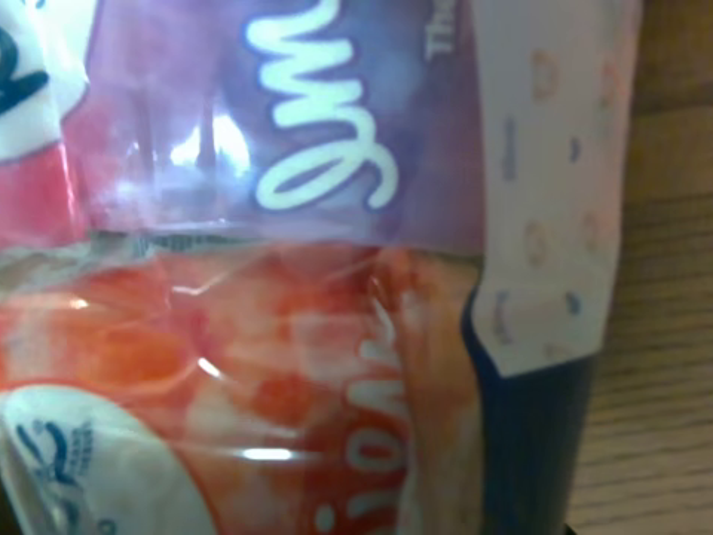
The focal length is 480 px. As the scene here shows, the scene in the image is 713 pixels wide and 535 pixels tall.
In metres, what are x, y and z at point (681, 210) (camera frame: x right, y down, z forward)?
(0.072, -0.013, 0.111)

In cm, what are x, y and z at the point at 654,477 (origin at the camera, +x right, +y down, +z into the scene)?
(6.7, 4.8, 11.3)

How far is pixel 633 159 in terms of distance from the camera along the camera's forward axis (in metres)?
0.11

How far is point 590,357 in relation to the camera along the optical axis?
0.11 m

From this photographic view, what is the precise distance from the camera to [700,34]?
0.11 m

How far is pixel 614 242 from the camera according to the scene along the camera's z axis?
4.38 inches

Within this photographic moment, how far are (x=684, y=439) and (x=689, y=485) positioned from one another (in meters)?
0.01

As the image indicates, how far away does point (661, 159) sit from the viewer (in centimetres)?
11.1

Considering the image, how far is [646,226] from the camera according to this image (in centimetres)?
11.1

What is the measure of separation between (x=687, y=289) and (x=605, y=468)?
4.4 centimetres

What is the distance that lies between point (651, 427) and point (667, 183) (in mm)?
55

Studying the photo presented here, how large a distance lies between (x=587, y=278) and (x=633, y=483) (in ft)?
0.16

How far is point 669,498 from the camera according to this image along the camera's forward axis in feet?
0.37

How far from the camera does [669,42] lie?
0.11 metres

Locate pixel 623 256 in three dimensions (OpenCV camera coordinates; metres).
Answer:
(0.059, -0.003, 0.111)

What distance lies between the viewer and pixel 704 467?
0.371ft

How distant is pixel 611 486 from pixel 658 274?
0.162 ft
